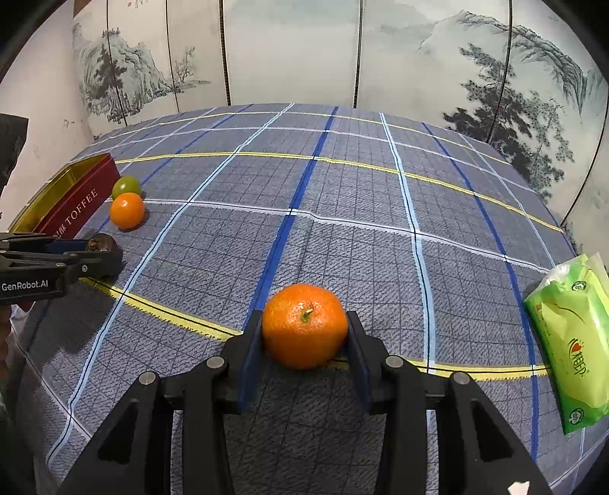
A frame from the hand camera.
Query: Looking at the orange located at column 303, row 318, how wide is it, in centimetres? Round it.
Result: My estimate is 4 cm.
